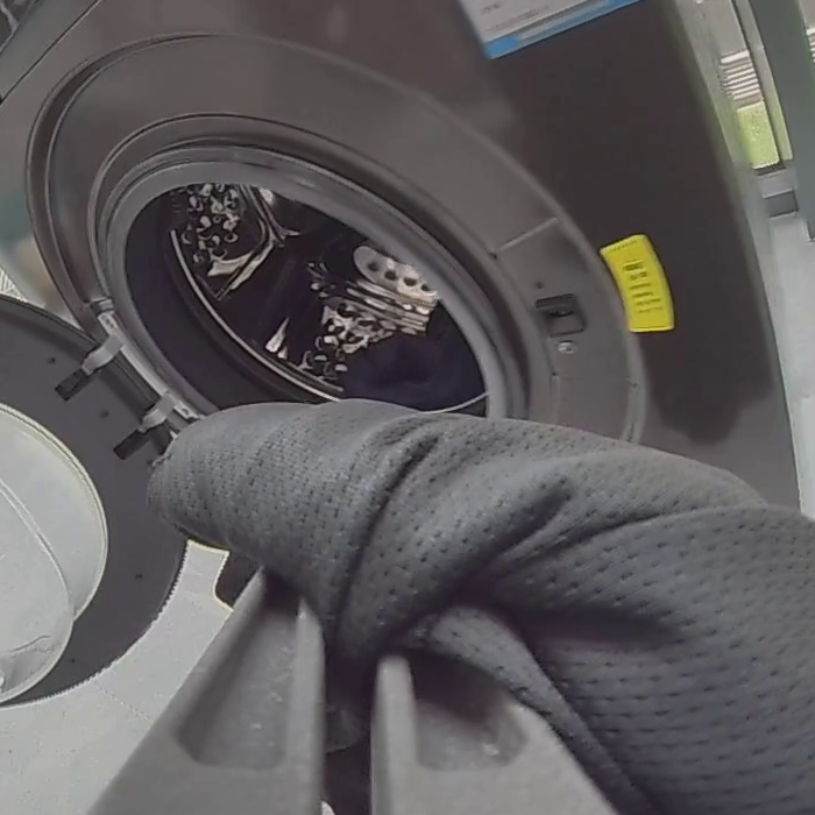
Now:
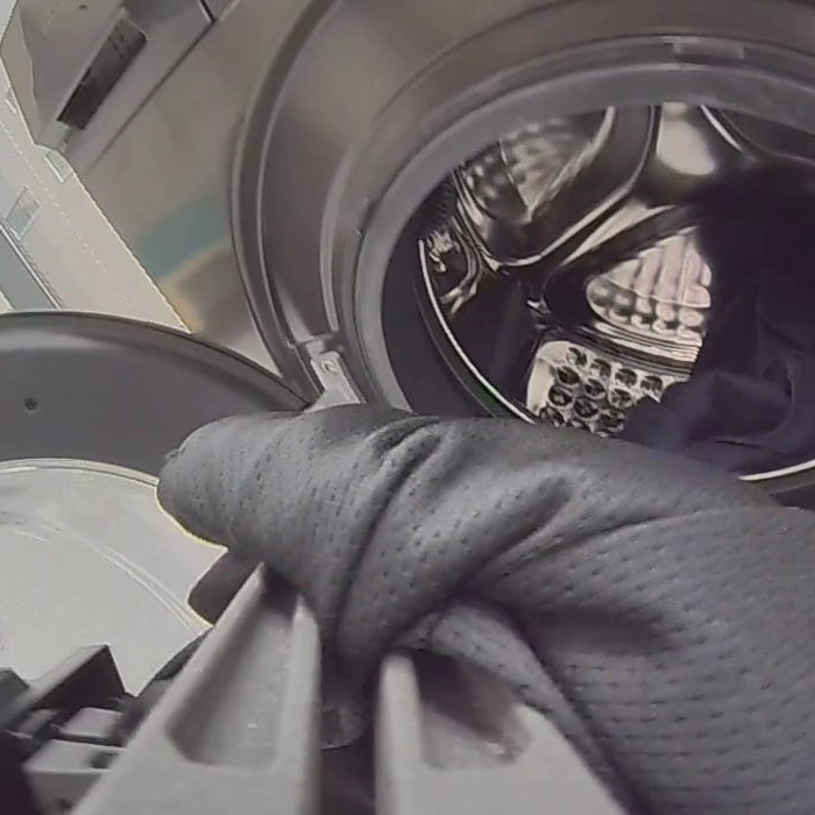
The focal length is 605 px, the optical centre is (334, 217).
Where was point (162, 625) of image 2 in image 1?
out of view
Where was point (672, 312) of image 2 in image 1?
[417, 278]
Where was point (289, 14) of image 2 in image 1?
[45, 103]
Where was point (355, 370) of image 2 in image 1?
[125, 326]
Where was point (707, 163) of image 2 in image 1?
hidden
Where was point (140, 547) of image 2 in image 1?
out of view
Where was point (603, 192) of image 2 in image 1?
hidden
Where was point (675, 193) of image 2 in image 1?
hidden
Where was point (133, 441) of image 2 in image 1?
out of view
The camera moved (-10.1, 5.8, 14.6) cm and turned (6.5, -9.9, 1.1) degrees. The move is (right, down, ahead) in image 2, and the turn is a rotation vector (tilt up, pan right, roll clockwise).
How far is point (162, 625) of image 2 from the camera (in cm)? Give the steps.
Same point in image 1: out of view, so can't triangulate
Estimated depth ≈ 27.2 cm
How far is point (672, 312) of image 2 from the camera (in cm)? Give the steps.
Same point in image 1: (417, 278)
Lens distortion: too large to triangulate
Estimated depth ≈ 53.1 cm
